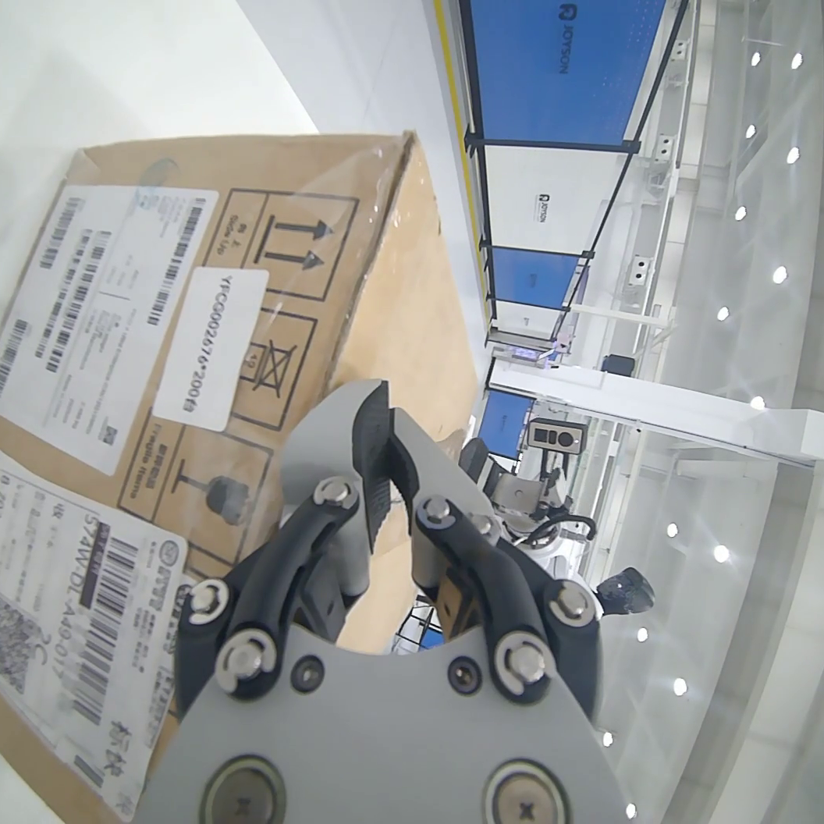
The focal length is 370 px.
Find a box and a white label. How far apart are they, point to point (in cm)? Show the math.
Box: at (201, 287), depth ≈ 11.7 cm
White label: at (83, 333), depth ≈ 12.8 cm
Offset across the image ≈ 5.0 cm
Depth offset = 12.8 − 11.7 = 1.1 cm
Straight-line distance = √(offset across the image² + depth offset²) = √(5.0² + 1.1²) = 5.1 cm
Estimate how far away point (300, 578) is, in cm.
7.4
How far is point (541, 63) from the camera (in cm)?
193.3
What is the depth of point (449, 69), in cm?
197.5
